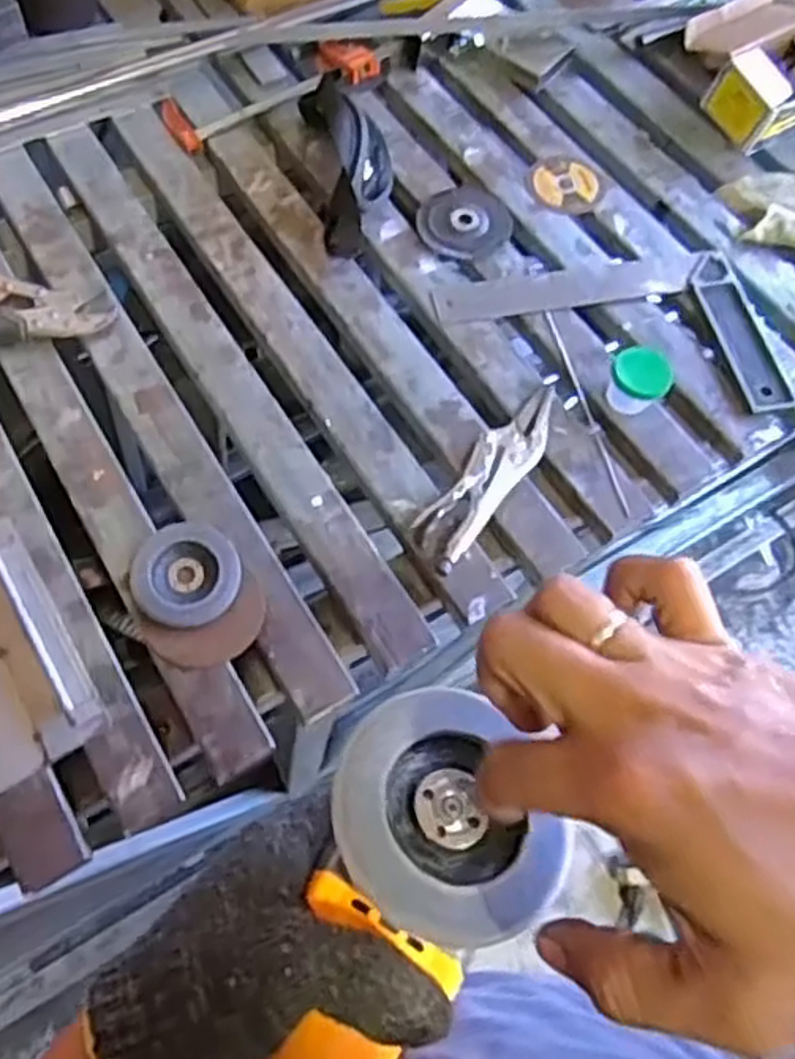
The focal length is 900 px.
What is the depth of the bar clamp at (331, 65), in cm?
102.1
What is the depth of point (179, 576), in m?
0.74
